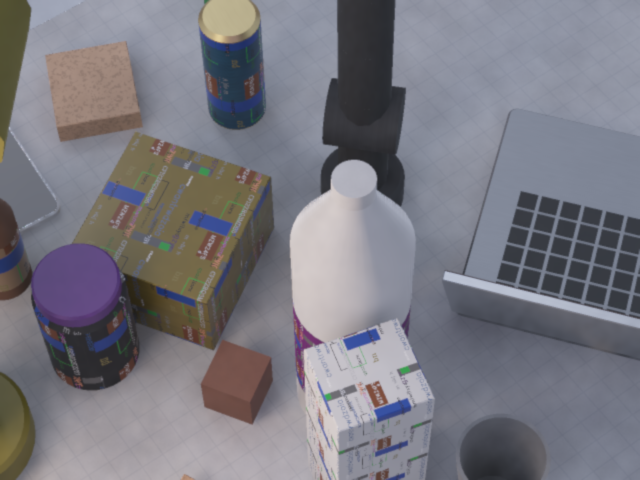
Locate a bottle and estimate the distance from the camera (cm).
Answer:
(349, 263), 107.1 cm

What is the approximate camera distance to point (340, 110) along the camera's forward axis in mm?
1276

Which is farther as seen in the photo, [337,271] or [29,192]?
[29,192]

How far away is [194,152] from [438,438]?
0.313 meters

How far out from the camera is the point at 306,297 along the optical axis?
3.661 feet

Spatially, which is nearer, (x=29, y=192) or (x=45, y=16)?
(x=29, y=192)

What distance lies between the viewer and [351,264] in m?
1.071

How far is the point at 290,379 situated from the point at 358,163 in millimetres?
315

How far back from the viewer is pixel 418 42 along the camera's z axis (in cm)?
149.3

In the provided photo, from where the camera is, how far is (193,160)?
4.349ft

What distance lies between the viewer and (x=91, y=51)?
1.460 meters

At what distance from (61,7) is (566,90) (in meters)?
1.150

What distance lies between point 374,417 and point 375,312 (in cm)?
8.0

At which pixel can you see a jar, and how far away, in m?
[85, 316], 1.203 m

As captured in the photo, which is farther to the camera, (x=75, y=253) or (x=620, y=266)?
(x=620, y=266)

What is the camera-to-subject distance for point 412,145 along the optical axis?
143.1 cm

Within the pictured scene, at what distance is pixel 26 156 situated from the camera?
1.419m

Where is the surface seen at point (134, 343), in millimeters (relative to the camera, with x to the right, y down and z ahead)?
(-151, 84, 1291)

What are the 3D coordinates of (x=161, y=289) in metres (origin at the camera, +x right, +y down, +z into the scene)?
(-0.127, 0.040, 1.266)
